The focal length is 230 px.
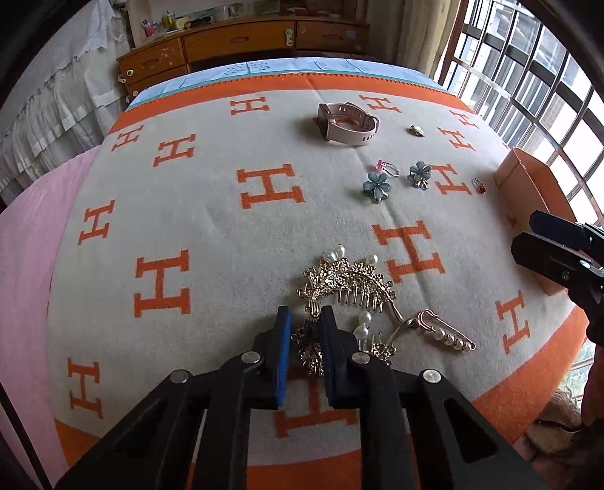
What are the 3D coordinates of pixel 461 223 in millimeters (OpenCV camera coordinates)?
(139, -27, 165)

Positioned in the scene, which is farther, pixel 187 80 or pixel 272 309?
pixel 187 80

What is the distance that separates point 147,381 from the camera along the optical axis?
0.344 feet

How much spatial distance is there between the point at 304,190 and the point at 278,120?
4.34 inches

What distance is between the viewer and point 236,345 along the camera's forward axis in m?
0.12

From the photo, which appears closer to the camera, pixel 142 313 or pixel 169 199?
pixel 142 313

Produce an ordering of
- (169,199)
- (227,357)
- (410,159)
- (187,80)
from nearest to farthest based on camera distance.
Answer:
(227,357), (169,199), (410,159), (187,80)

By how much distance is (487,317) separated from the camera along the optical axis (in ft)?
0.42

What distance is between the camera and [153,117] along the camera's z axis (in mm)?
239

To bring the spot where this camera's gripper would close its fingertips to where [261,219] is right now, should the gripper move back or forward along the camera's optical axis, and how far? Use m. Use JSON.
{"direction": "forward", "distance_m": 0.028}

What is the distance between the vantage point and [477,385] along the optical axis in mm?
106

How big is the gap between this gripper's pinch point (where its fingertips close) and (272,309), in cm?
1.6

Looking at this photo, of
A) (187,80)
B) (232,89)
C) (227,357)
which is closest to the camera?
(227,357)

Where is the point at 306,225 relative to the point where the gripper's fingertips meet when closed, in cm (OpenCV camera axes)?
(0.4, -5.5, 2.6)

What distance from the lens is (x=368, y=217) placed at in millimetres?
162

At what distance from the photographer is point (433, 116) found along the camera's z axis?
25.6 cm

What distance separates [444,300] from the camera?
134mm

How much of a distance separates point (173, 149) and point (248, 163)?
0.09m

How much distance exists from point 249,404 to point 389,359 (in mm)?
89

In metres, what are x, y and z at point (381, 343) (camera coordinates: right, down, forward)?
(0.047, 0.052, 0.123)

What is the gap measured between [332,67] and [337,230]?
379mm

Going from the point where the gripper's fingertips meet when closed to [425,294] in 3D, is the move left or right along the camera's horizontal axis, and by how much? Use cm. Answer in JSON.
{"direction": "right", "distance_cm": 8.3}

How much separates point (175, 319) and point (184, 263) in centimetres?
3.8

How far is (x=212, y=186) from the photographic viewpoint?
17.3cm

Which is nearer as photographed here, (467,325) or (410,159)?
(467,325)

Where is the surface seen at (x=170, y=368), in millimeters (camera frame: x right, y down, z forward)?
(-78, 68, 111)

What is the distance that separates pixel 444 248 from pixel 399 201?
52 millimetres
